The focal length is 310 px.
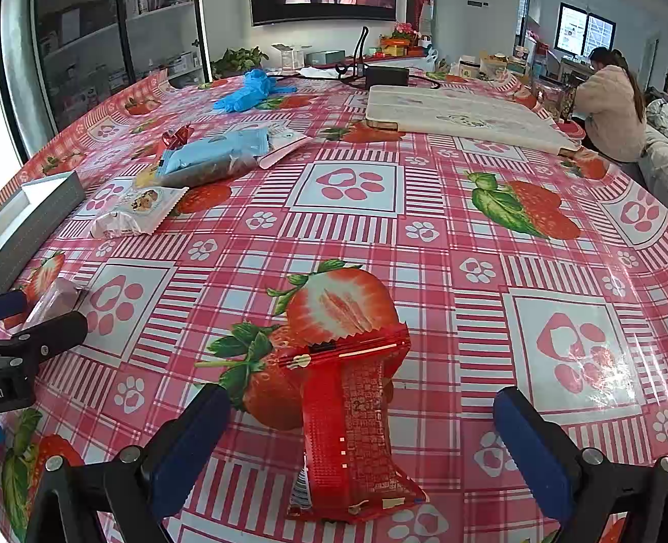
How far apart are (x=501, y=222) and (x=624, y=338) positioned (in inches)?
4.14

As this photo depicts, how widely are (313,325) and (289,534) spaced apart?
85 mm

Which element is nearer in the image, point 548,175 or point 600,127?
point 548,175

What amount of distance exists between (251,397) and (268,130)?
224 millimetres

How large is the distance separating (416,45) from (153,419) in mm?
4014

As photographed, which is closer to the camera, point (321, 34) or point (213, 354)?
point (213, 354)

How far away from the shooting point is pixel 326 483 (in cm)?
7.3

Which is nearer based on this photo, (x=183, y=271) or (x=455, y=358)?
(x=455, y=358)

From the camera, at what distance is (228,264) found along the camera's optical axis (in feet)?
0.54

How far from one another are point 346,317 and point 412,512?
8.4 centimetres

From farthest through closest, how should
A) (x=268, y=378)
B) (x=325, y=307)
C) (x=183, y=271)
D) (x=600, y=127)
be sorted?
(x=600, y=127)
(x=183, y=271)
(x=325, y=307)
(x=268, y=378)

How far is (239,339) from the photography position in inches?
5.18

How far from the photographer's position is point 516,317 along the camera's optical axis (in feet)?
0.42

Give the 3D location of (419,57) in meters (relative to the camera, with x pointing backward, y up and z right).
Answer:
(-2.839, 2.414, 0.883)

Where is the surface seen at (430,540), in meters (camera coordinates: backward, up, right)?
(-0.069, -0.085, 0.029)

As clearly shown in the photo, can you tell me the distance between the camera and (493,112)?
328mm

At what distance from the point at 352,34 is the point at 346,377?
3219mm

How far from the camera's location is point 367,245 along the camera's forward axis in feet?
0.55

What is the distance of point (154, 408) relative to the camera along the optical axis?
109mm

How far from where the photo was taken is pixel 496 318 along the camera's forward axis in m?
0.13

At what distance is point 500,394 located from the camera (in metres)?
0.09

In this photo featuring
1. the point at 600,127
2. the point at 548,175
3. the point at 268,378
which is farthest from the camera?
the point at 600,127

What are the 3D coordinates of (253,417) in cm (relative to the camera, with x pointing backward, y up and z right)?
(-10.6, -5.4, -3.1)
